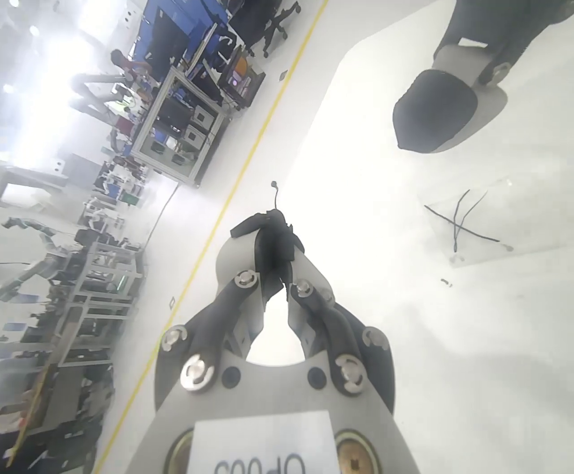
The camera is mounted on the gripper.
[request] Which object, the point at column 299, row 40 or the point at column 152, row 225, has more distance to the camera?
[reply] The point at column 152, row 225, by depth.
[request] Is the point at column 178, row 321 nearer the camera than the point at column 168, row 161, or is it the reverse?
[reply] The point at column 178, row 321 is nearer.
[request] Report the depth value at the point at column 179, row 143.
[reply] Roughly 3.00 meters from the viewpoint.
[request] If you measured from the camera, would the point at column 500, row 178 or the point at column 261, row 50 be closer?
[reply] The closer one is the point at column 500, row 178.
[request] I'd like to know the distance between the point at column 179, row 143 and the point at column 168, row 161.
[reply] 0.36 meters or so.
